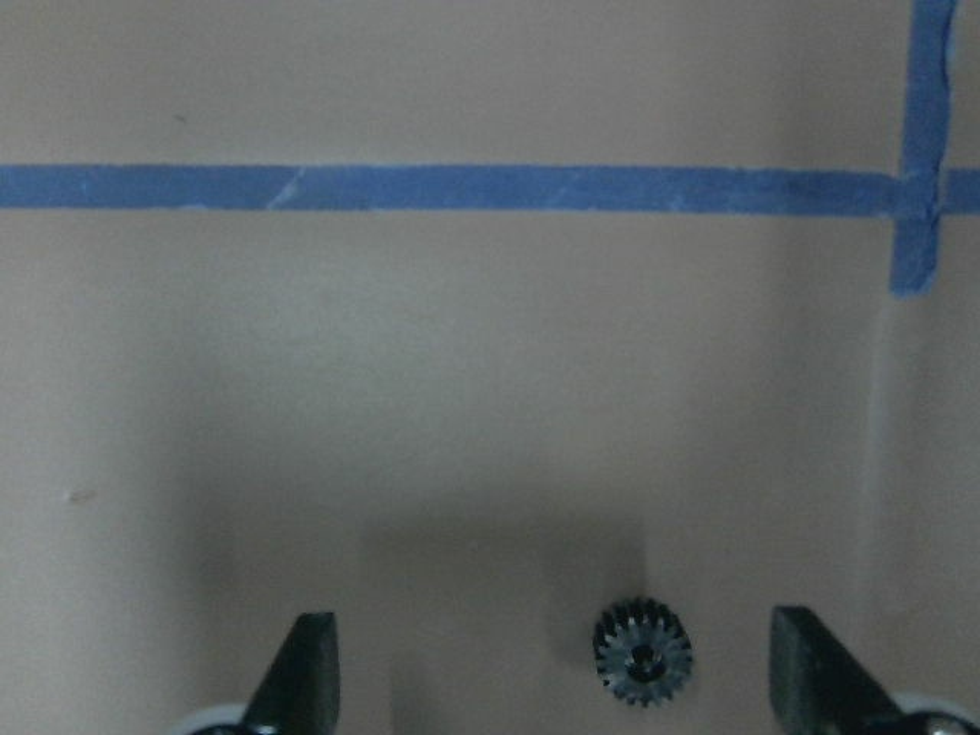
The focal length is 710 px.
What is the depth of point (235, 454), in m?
0.170
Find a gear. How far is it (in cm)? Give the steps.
Location: (640, 643)
Opposite edges: (632, 601), (652, 702)
Size in the image = sqrt((652 - 632)^2 + (702 - 601)^2) = 103 px
Physical size: about 2.3 cm
Depth = focal length * physical size / size in the image = 710 * 2.3 / 103 = 15.9 cm
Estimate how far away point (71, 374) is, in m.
0.170
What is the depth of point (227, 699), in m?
0.178
